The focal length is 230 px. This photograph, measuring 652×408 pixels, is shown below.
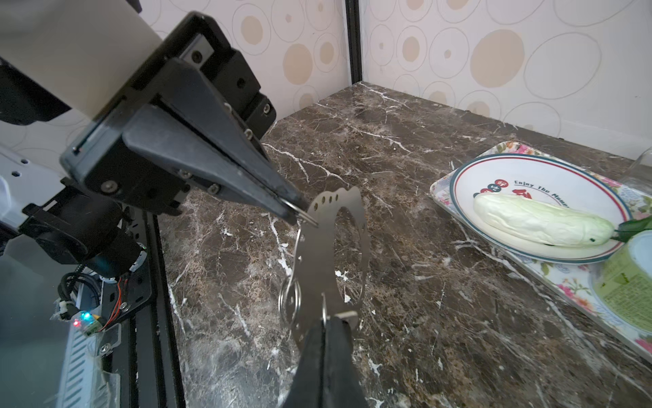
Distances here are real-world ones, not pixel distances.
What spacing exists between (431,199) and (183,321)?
1.348 ft

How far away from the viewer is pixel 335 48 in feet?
2.48

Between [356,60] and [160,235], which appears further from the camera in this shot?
[356,60]

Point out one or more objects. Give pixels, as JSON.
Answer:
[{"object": "key ring", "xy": [312, 258]}]

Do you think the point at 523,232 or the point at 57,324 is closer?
the point at 523,232

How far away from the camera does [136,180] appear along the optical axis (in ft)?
0.38

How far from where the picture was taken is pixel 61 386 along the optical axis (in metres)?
0.28

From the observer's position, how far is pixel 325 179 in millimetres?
465

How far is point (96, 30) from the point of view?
90 mm

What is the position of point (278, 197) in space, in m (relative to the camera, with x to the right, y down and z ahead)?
(-0.020, -0.002, 0.101)

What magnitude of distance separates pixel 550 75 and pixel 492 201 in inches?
13.24

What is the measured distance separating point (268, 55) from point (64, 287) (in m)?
0.63

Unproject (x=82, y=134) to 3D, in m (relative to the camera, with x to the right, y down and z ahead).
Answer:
(-0.117, -0.031, 0.109)

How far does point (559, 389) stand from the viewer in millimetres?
207

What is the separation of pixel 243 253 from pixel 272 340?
0.468 feet

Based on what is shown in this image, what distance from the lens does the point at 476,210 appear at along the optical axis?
31.7 centimetres

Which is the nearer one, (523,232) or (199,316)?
(523,232)

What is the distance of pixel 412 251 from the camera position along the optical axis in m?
0.32
